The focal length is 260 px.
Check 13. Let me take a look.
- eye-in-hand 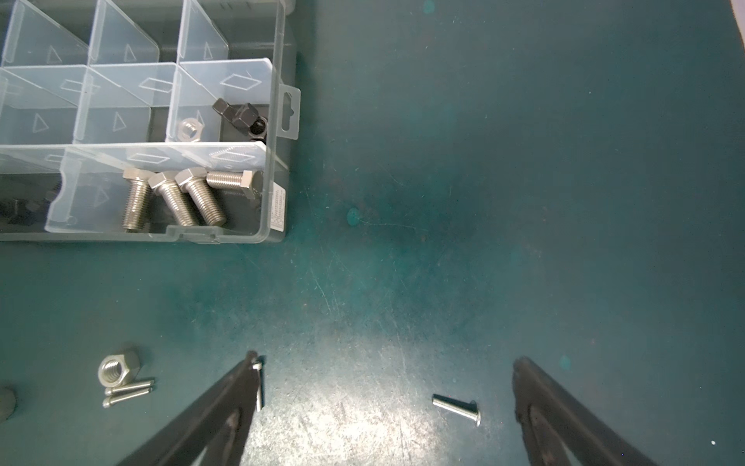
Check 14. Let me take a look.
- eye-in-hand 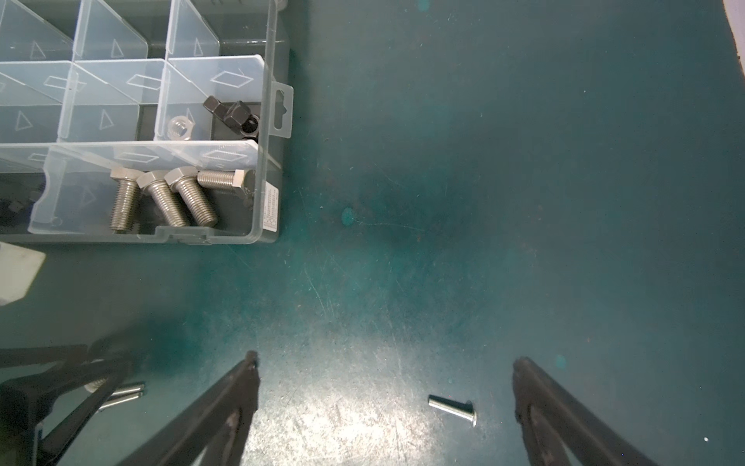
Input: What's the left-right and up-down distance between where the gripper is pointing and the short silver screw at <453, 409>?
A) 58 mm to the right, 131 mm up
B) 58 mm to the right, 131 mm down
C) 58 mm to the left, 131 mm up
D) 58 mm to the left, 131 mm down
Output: B
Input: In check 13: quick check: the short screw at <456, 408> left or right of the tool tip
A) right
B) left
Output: A
